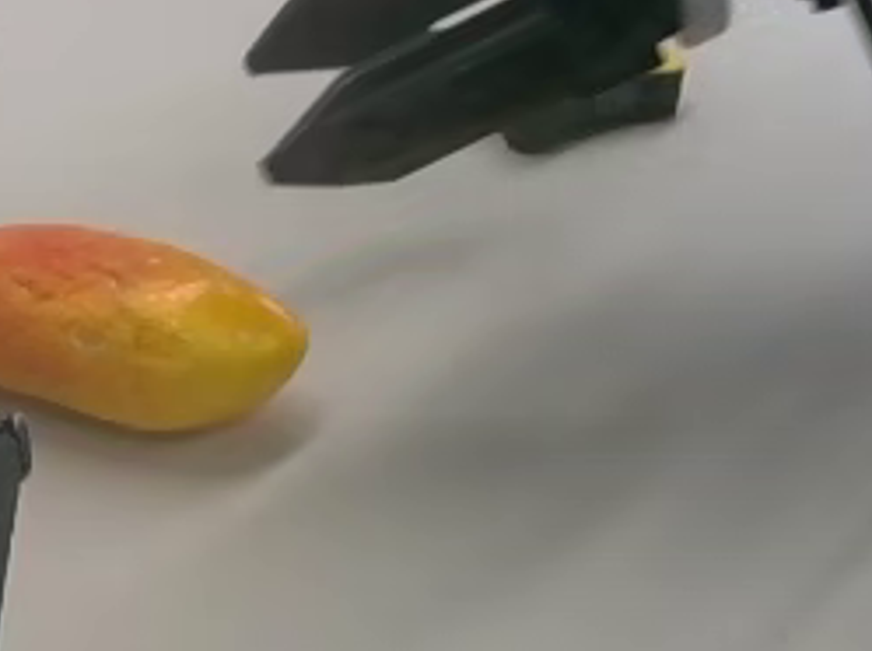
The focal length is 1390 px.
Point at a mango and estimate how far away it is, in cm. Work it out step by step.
Pixel: (117, 330)
Edges: (77, 409), (128, 235)
Size in pixels = √((128 − 77)² + (409 − 235)²) = 181 px
Actual size ≈ 4.7 cm
Depth = focal length × actual size ÷ size in pixels = 1390 × 4.7 ÷ 181 = 36.1 cm
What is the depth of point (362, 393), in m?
0.386
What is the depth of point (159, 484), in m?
0.361
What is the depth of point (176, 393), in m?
0.348
